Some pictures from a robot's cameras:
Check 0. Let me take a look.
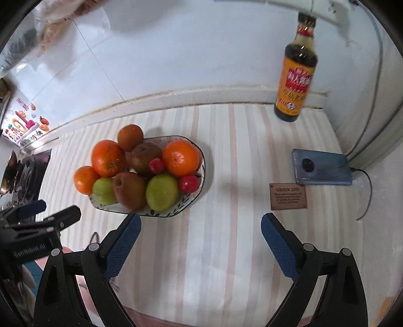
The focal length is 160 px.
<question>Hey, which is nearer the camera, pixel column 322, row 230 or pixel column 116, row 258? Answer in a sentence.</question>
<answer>Between pixel column 116, row 258 and pixel column 322, row 230, the nearer to the camera turns out to be pixel column 116, row 258.</answer>
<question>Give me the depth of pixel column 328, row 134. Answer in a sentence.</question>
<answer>From the viewpoint of this photo, pixel column 328, row 134 is 27.6 cm away.</answer>
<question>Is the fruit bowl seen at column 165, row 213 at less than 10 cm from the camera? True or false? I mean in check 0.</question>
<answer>False.</answer>
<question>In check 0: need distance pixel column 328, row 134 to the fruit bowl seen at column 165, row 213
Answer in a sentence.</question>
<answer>The vector from pixel column 328, row 134 to the fruit bowl seen at column 165, row 213 has a length of 40.1 cm.</answer>
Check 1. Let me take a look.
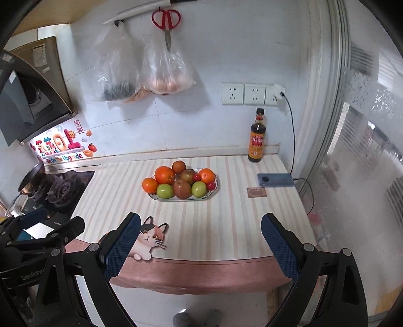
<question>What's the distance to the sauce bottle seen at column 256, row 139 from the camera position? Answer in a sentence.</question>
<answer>The sauce bottle seen at column 256, row 139 is at a depth of 60.4 cm.</answer>
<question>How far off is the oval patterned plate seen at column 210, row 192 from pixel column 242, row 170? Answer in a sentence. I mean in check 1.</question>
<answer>The distance of pixel column 242, row 170 from the oval patterned plate seen at column 210, row 192 is about 19.2 cm.</answer>
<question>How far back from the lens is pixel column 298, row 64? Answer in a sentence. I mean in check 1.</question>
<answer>From the lens, pixel column 298, row 64 is about 41.4 cm away.</answer>
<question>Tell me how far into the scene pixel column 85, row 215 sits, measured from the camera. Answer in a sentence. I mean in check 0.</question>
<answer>The range from the camera to pixel column 85, row 215 is 29.4 cm.</answer>
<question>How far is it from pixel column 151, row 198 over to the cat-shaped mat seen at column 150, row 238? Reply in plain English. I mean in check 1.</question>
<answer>Straight-line distance, pixel column 151, row 198 to the cat-shaped mat seen at column 150, row 238: 16.8 cm.</answer>
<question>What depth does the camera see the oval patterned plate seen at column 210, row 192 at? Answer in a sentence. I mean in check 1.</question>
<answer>The oval patterned plate seen at column 210, row 192 has a depth from the camera of 55.6 cm.</answer>
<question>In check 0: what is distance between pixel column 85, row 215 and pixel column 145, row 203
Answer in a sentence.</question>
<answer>In the real scene, pixel column 85, row 215 and pixel column 145, row 203 are separated by 19.5 cm, point to point.</answer>
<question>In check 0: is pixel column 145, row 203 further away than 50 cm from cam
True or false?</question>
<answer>False.</answer>
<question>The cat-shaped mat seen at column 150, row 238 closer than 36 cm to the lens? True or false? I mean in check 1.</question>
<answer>False.</answer>
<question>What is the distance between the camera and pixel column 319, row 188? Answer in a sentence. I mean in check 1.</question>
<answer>Pixel column 319, row 188 lies at roughly 51.9 cm from the camera.</answer>
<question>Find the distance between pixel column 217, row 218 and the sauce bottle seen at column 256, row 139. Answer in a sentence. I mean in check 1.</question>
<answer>Going straight from pixel column 217, row 218 to the sauce bottle seen at column 256, row 139 covers 35.5 cm.</answer>
